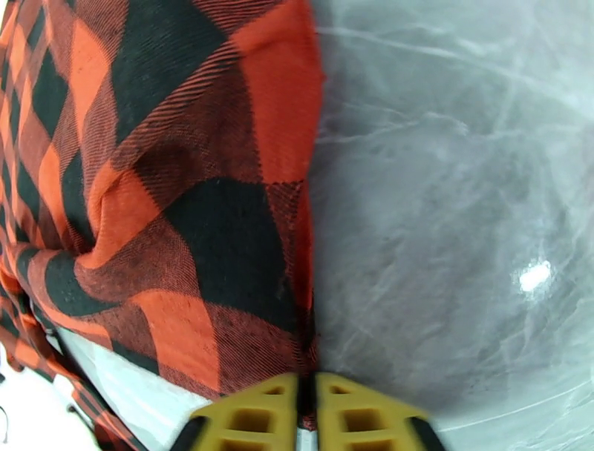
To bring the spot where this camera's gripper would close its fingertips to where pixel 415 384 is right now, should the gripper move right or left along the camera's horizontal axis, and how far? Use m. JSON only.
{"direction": "right", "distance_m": 0.029}

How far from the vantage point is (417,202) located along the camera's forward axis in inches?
2.53

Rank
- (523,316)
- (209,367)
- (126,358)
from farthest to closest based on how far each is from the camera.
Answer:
(126,358)
(209,367)
(523,316)

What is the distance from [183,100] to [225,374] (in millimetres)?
89

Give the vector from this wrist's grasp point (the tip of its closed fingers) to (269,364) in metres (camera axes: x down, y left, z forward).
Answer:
(-0.006, 0.013, 0.000)

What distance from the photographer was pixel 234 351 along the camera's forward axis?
94 mm

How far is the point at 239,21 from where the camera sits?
0.053m

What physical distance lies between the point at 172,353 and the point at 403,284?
93mm

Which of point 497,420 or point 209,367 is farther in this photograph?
point 209,367

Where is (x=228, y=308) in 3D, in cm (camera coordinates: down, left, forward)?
(2.4, 2.2, 8.8)

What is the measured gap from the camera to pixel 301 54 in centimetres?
5.8

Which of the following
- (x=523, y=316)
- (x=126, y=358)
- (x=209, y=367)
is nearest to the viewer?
(x=523, y=316)

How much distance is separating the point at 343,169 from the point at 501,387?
0.076 metres

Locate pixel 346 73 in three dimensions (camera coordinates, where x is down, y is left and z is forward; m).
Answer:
(-0.033, -0.009, 0.062)

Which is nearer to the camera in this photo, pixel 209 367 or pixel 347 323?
pixel 347 323

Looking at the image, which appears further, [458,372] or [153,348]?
[153,348]

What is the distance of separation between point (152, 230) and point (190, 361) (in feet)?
0.185

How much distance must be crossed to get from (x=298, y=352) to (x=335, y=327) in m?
0.014

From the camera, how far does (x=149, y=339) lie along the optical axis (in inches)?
4.43

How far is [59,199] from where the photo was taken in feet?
0.399

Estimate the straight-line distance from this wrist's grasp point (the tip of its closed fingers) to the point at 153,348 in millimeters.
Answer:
71

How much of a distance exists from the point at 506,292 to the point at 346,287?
4.0 cm

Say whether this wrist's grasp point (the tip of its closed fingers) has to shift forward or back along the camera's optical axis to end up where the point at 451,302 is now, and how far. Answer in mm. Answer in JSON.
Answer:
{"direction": "back", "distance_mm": 23}

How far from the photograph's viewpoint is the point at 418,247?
0.067m

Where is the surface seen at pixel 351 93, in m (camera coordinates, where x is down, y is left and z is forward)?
(-0.029, -0.010, 0.063)

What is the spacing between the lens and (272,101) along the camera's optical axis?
0.061 metres

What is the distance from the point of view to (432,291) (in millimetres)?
69
